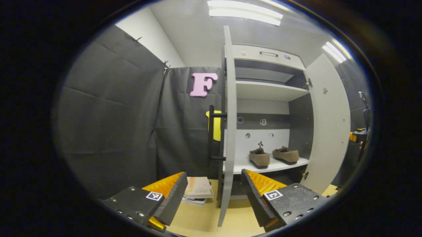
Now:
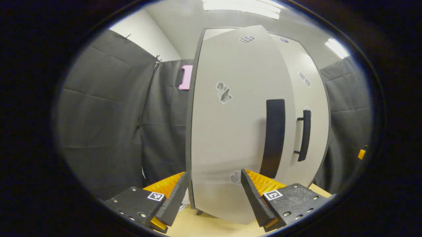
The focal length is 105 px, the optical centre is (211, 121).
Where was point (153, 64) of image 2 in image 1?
[163, 70]
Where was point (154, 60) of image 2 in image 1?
[163, 65]
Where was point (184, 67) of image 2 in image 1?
[194, 74]
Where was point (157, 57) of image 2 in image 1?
[165, 63]
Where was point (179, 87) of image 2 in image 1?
[190, 94]
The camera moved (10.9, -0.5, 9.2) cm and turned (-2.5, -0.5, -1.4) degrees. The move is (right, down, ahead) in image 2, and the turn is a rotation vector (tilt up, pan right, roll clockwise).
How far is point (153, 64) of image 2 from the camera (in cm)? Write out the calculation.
In image 1: (163, 70)
Lens distortion: too large to triangulate
Depth ≈ 88.0 cm
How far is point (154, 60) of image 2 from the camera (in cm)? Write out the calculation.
In image 1: (163, 65)
Lens distortion: too large to triangulate
Depth ≈ 87.1 cm
